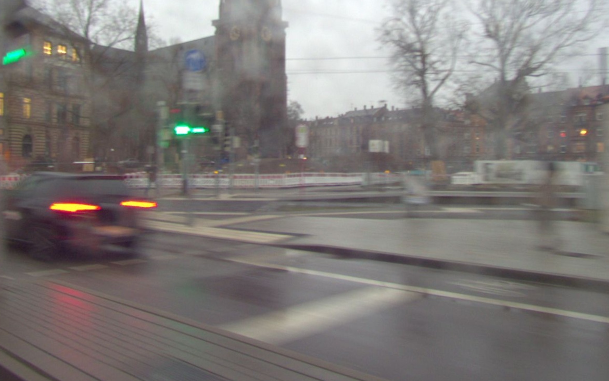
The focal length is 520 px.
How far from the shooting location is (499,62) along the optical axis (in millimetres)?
50508

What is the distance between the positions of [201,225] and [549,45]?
44563mm

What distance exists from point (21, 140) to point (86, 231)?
64503 mm

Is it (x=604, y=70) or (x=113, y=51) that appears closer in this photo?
(x=604, y=70)

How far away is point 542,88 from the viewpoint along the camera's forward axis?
49.4 metres

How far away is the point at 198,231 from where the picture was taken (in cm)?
1299

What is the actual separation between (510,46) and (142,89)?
34.9m

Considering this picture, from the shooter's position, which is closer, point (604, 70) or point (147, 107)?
point (604, 70)

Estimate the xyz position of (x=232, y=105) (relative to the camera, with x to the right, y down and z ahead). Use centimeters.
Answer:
(-852, -977, 6045)

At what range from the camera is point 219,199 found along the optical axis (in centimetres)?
2558

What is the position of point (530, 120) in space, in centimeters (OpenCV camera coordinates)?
(2131, -653, 4987)

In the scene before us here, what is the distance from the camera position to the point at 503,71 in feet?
165

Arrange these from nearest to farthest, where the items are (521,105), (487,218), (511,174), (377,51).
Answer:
1. (487,218)
2. (511,174)
3. (521,105)
4. (377,51)

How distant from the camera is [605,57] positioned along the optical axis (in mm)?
25487

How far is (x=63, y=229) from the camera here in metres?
7.70

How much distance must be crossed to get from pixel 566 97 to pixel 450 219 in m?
36.8

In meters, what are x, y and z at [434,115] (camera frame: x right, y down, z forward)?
(12.55, -7.09, 50.66)

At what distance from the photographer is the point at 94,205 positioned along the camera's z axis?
739cm

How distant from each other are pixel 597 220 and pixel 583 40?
40.8 m

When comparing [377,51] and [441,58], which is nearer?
[441,58]

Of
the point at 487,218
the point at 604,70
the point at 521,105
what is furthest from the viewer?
the point at 521,105

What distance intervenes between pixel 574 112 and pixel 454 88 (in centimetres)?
1038

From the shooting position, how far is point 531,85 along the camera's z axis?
54010 millimetres
